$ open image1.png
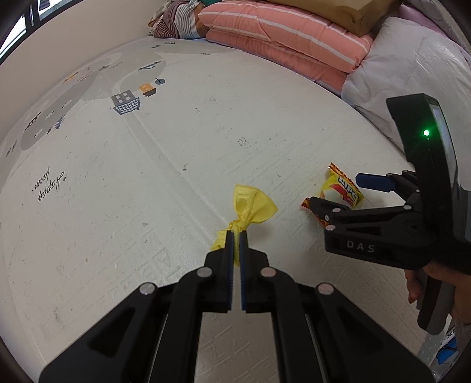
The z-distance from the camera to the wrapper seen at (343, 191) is 18.2 cm.
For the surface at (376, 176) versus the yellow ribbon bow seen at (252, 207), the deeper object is the surface at (376, 176).
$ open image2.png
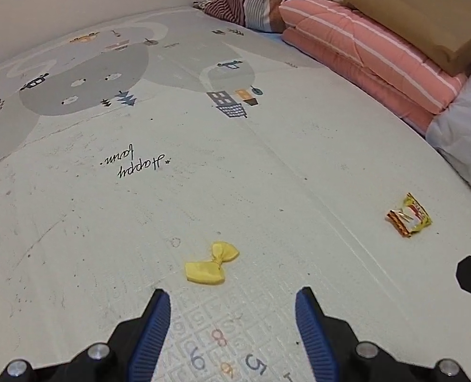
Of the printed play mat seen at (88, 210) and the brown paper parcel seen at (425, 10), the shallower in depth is the printed play mat.
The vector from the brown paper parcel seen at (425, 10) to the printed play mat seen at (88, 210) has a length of 82.0 cm.
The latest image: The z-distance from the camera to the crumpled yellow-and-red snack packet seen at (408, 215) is 39.5 cm.
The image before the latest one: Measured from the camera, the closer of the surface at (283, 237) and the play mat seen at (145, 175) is the surface at (283, 237).
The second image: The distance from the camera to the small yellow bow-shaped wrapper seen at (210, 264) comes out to 34.0 cm.
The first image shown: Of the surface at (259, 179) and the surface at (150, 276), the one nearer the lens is the surface at (150, 276).
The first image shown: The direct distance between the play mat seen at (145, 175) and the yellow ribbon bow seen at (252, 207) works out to 15.1 cm.
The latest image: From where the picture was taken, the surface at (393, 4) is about 53.9 cm away.
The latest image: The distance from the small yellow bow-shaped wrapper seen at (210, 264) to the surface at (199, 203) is 10.1 cm.
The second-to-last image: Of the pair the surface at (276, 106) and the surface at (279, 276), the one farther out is the surface at (276, 106).
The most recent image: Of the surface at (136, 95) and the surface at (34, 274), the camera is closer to the surface at (34, 274).
